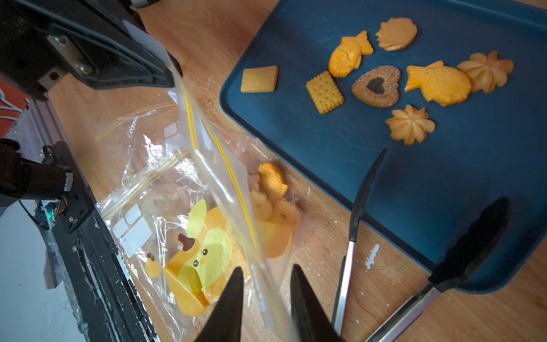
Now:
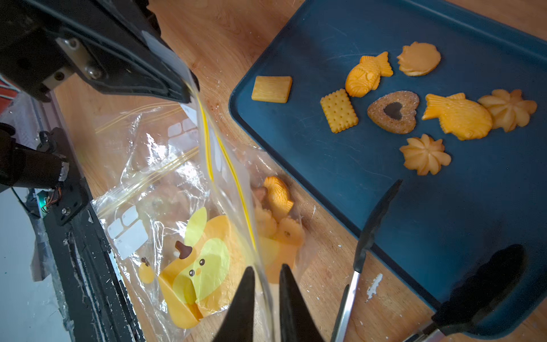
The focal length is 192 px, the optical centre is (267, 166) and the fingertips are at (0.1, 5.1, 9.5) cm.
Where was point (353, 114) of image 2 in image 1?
[338, 93]
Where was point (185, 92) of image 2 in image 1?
[168, 76]
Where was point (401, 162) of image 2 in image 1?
[388, 133]
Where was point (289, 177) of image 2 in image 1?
[282, 161]
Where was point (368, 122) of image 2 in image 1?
[353, 100]
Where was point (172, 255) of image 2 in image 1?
[176, 249]
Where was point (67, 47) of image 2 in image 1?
[58, 44]
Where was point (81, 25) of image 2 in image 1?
[67, 19]
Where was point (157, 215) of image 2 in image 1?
[159, 211]
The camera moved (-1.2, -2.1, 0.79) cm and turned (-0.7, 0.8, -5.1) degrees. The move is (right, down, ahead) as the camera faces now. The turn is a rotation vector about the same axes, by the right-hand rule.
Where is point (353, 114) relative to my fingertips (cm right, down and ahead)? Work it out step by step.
Match in image 1: (338, 93)
Lens distortion: small, but non-square pixels can throw off triangulation
Estimated depth ≈ 23.8 cm
Right of the camera ≈ 10.7 cm
Down from the camera ≈ -6.1 cm
From the fingertips = (right, down, depth) - fingertips = (10.7, -6.1, 23.8) - (0.1, 5.1, 9.5) = (10.6, -11.2, 14.3) cm
Between the fingers? no
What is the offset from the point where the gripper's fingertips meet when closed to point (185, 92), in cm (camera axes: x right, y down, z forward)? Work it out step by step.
Match in image 1: (168, 76)
Lens distortion: small
With the camera's turn undone = (168, 76) rotated by (0.7, -0.8, 5.1) degrees = (173, 64)
Shift in y = 64 - 92 = -28 px
Pixels from centre = 64 - 166 = -102 px
Depth = (focal length · move down - pixels from centre · move ahead) / shift = (192 · (-2.1) - (-102) · 0.79) / (-28) = (-403.2 - (-80.58)) / (-28) = -322.62 / (-28) = 11.5 cm
Right of the camera ≈ -4.9 cm
Down from the camera ≈ -4.1 cm
From the fingertips = (right, down, depth) - fingertips = (-4.9, -4.1, 11.5) - (0.1, 5.1, 9.5) = (-5.0, -9.2, 2.0) cm
Between the fingers? no
